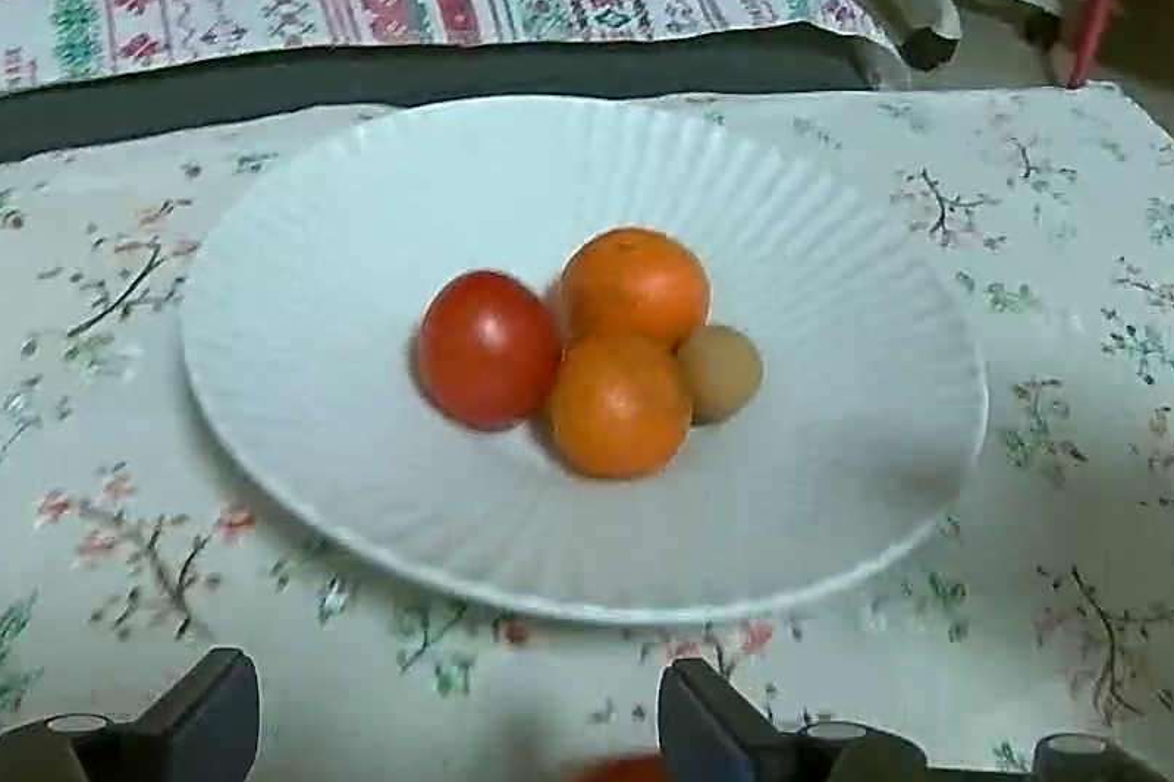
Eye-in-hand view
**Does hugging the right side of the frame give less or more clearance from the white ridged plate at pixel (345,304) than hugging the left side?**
more

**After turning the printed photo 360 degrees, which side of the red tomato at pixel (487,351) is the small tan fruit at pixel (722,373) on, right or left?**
right

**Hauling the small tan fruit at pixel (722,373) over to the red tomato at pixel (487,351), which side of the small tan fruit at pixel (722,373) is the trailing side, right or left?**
right

